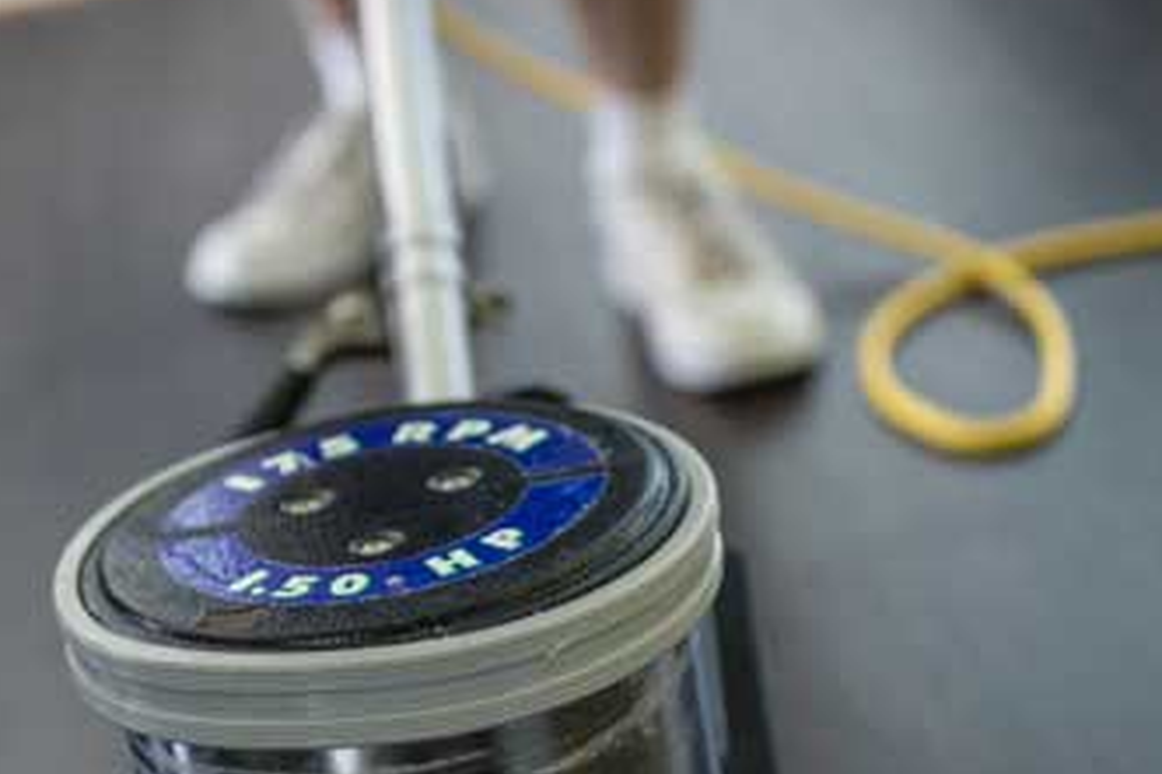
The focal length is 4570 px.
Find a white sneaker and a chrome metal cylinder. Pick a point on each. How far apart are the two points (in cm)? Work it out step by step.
White sneaker: at (309, 218), depth ≈ 313.2 cm
Chrome metal cylinder: at (428, 754), depth ≈ 177.3 cm
Offset across the image ≈ 33.6 cm
Depth offset = 313.2 - 177.3 = 135.9 cm
Straight-line distance = √(offset across the image² + depth offset²) = √(33.6² + 135.9²) = 140.0 cm
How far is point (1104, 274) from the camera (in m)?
2.90
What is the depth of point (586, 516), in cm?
181.7
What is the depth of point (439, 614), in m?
1.77
